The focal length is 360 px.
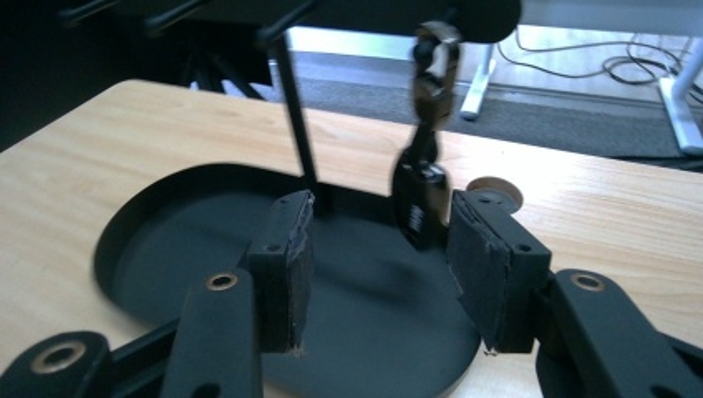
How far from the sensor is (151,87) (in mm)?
518

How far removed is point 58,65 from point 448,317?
131.2 cm

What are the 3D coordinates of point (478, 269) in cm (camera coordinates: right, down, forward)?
(3.0, 1.6, 8.4)

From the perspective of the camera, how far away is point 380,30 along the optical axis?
0.16 m

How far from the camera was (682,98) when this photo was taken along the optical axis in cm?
142.4

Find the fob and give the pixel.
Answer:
[421, 203]

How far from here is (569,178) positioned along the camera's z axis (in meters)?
0.34

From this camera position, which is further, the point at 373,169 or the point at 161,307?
the point at 373,169

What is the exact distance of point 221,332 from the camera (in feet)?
0.18

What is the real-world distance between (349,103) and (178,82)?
28.20 inches

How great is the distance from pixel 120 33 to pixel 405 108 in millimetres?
1088

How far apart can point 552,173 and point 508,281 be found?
0.32 meters

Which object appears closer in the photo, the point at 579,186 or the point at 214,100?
the point at 579,186

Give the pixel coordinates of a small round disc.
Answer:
(496, 193)

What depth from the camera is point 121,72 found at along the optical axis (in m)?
1.23

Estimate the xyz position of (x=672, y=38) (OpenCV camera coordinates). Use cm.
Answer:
(161.7, -80.3, 180.5)

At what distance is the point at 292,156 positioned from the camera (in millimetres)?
388

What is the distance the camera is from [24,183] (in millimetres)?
384

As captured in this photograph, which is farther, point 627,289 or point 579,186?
point 579,186
